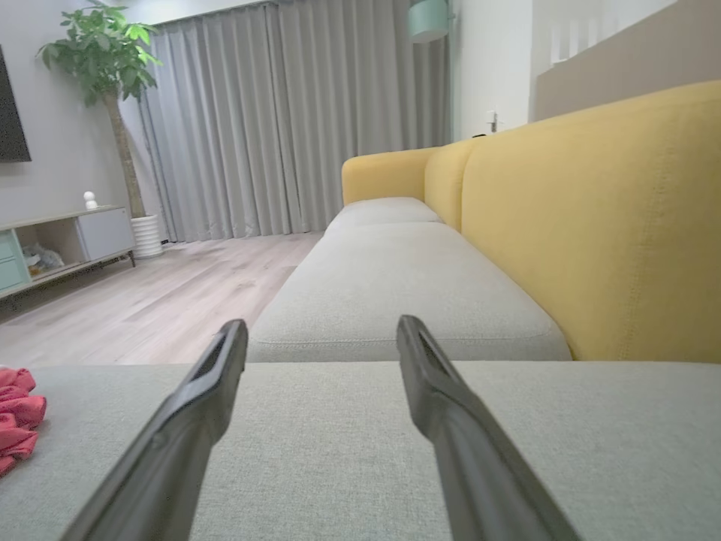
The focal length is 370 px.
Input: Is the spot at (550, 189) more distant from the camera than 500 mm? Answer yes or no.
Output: yes
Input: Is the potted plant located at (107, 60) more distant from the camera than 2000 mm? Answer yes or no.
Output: yes
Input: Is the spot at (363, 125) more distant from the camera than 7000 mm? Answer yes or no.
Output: no
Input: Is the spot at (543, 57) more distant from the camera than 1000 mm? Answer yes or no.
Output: yes
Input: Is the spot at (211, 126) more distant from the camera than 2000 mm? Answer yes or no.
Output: yes
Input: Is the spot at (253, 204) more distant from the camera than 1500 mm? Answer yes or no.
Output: yes
